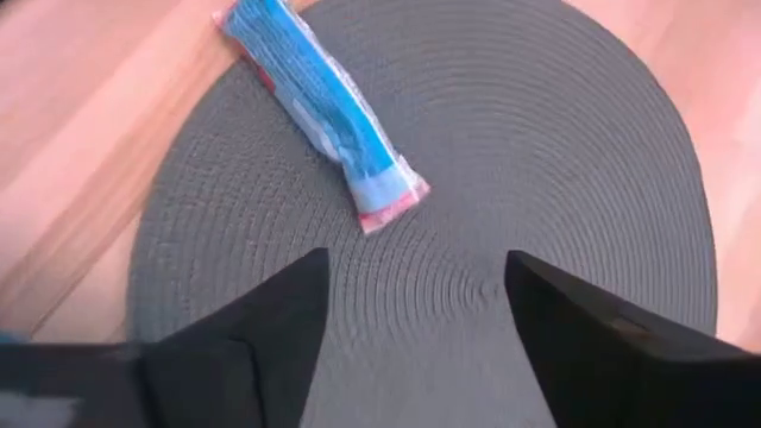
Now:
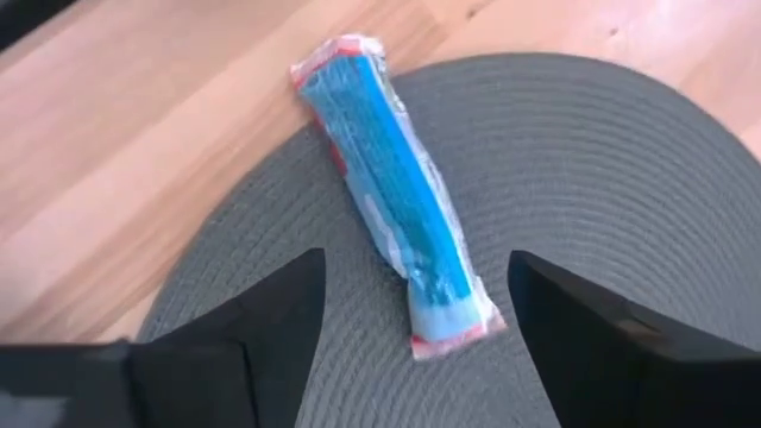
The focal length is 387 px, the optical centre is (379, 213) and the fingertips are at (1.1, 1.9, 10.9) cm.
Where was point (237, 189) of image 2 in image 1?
[189, 121]
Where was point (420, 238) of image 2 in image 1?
[342, 123]
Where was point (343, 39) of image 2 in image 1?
out of view
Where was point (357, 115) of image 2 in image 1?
[271, 36]
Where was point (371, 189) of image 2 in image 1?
[295, 92]
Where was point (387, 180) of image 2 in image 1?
[305, 81]
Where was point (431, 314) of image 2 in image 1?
[365, 186]
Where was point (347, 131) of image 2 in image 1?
[267, 51]
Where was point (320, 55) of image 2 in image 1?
out of view
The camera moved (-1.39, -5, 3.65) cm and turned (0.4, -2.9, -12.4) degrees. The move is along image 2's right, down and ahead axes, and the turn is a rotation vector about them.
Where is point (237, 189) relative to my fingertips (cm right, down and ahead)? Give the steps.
Match in image 1: (189, 121)
Lens distortion: small
Without the rotation = (189, 121) rotated by (-0.4, 2.9, 12.4) degrees = (236, 90)
Disparity in y = 90 - 189 = -99 px
Pixels from centre = 90 - 213 = -123 px
Depth = (focal length * move down - pixels from centre * move ahead) / disparity = (387 * (-5) - (-123) * 3.65) / (-99) = (-1935 - (-448.95)) / (-99) = -1486.05 / (-99) = 15.0 cm
Right of the camera = (x - centre x) * depth / focal length = (237 - 379) * 15.0 / 387 = -5.5 cm
Down from the camera = (y - centre y) * depth / focal length = (189 - 213) * 15.0 / 387 = -0.9 cm
From the fingertips = (right, down, depth) - fingertips = (-5.5, -0.9, 15.0) - (1.1, 1.9, 10.9) = (-6.6, -2.8, 4.1) cm
If I closed now, would that point be between the fingertips? no
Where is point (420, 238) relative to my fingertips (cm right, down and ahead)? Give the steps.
Match in image 1: (342, 123)
Lens distortion: small
Without the rotation = (342, 123) rotated by (-0.4, 2.9, 12.4) degrees = (381, 122)
Disparity in y = 122 - 238 = -116 px
Pixels from centre = 122 - 213 = -91 px
Depth = (focal length * move down - pixels from centre * move ahead) / disparity = (387 * (-5) - (-91) * 3.65) / (-116) = (-1935 - (-332.15)) / (-116) = -1602.85 / (-116) = 13.8 cm
Right of the camera = (x - centre x) * depth / focal length = (420 - 379) * 13.8 / 387 = 1.5 cm
Down from the camera = (y - centre y) * depth / focal length = (238 - 213) * 13.8 / 387 = 0.9 cm
From the fingertips = (right, down, depth) - fingertips = (1.5, 0.9, 13.8) - (1.1, 1.9, 10.9) = (0.4, -1.0, 2.9) cm
If I closed now, would that point be between the fingertips? no
